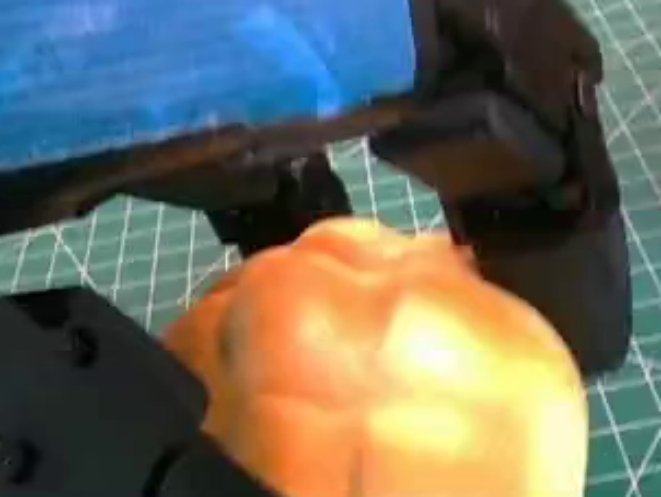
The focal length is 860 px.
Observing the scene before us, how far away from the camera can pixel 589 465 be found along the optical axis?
0.154m

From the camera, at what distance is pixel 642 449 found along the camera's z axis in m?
0.153

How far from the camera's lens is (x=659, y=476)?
14.8 cm

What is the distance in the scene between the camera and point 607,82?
0.764 ft

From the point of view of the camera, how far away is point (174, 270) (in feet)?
0.716

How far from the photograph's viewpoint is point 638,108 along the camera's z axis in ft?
0.729
